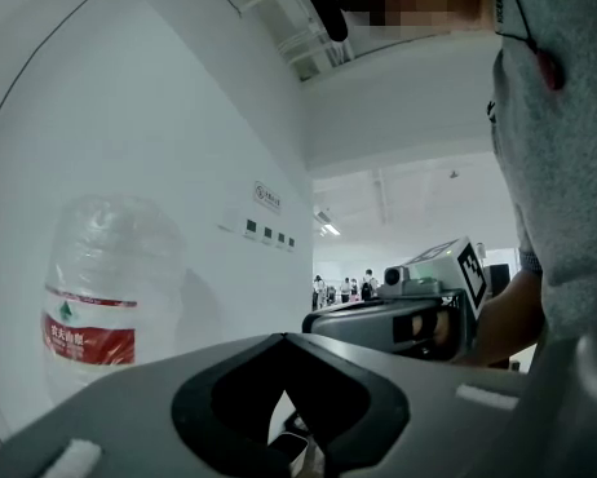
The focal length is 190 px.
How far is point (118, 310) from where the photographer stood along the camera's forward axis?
0.704ft

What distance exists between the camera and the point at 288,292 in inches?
47.19

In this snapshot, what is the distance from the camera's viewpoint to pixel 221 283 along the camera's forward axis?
73.0 cm

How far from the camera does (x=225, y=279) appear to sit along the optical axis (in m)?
0.749

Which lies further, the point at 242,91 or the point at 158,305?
the point at 242,91

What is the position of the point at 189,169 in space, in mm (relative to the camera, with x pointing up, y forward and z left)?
(251, 619, 390)

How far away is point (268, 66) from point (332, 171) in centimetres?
105.5

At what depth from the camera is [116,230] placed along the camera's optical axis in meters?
0.235

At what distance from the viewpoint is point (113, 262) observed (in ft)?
0.730

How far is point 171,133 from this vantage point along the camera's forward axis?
54.0 cm

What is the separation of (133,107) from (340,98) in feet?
6.421

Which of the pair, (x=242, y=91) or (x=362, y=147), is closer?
(x=242, y=91)

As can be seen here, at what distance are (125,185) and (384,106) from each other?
1973 mm

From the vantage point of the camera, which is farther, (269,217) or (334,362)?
(269,217)

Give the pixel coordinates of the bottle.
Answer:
(94, 300)

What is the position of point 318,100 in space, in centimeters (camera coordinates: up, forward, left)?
(154.2, 189.5, -23.6)

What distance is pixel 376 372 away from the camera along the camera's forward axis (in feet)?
0.211

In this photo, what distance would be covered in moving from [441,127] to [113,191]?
78.20 inches
